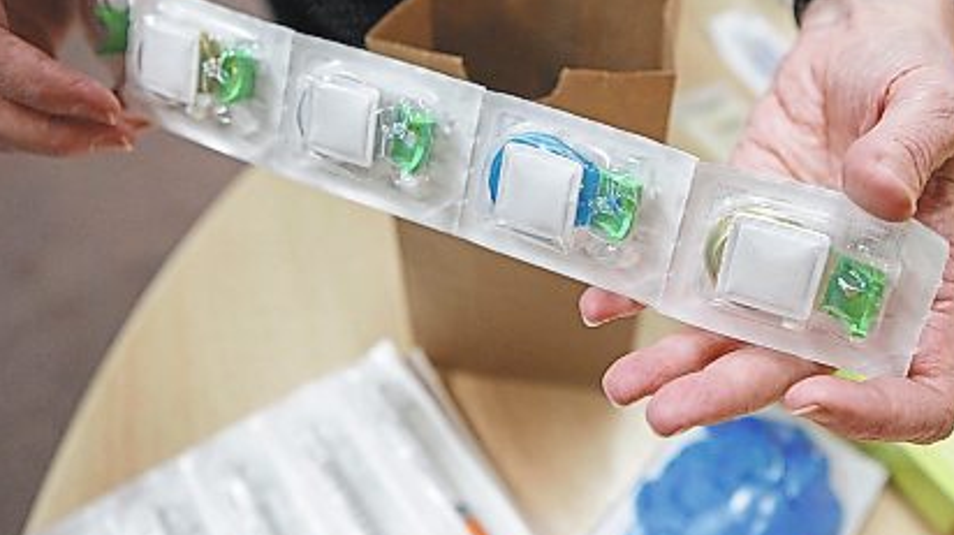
> Find how much deeper point (512, 408) is than point (918, 70) in this image.
Just about 9.3 cm.
> i need the depth for the plastic packet pile at (540, 184)
About 54.2 cm from the camera.
> Would point (318, 281) be farther from the viewpoint than point (744, 283)?
Yes
